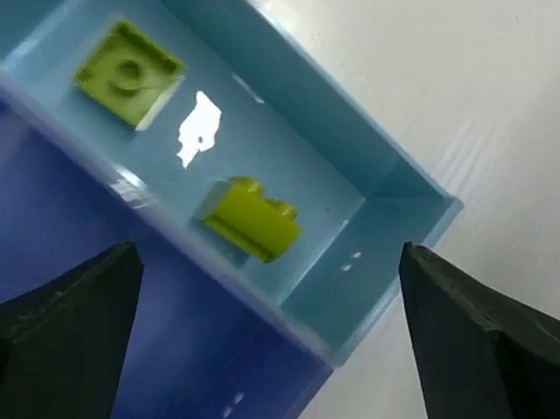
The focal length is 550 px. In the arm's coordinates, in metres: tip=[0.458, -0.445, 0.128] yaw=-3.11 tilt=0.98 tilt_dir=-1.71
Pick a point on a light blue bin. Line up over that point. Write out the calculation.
Light blue bin: at (254, 110)
Spot straight below the gripper: (233, 249)
Error right in the image ≈ 0.014 m
Error up in the image ≈ 0.062 m
Image right, in the arm's axes = (cos(yaw), sin(yaw)) = (cos(-3.11), sin(-3.11)) = (-1.000, -0.032)
Image up, in the arm's axes = (-sin(yaw), cos(yaw)) = (0.032, -1.000)
Move = error right * image right + error up * image up = 0.014 * (-1.000, -0.032) + 0.062 * (0.032, -1.000) = (-0.012, -0.062) m
New position = tip + move = (0.458, -0.445) + (-0.012, -0.062) = (0.446, -0.507) m
Length of the move = sqrt((-0.012)^2 + (-0.062)^2) = 0.063 m
Lined up already (within 0.02 m)? 0.063 >= 0.02, so no
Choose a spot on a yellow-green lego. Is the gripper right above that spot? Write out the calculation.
Yellow-green lego: at (130, 74)
Spot straight below the gripper: (233, 249)
Error right in the image ≈ -0.040 m
Error up in the image ≈ 0.069 m
Image right, in the arm's axes = (cos(yaw), sin(yaw)) = (cos(-3.11), sin(-3.11)) = (-1.000, -0.032)
Image up, in the arm's axes = (-sin(yaw), cos(yaw)) = (0.032, -1.000)
Move = error right * image right + error up * image up = -0.040 * (-1.000, -0.032) + 0.069 * (0.032, -1.000) = (0.042, -0.068) m
New position = tip + move = (0.458, -0.445) + (0.042, -0.068) = (0.500, -0.513) m
Length of the move = sqrt(0.042^2 + (-0.068)^2) = 0.080 m
Lined up (within 0.02 m)? 0.080 >= 0.02, so no
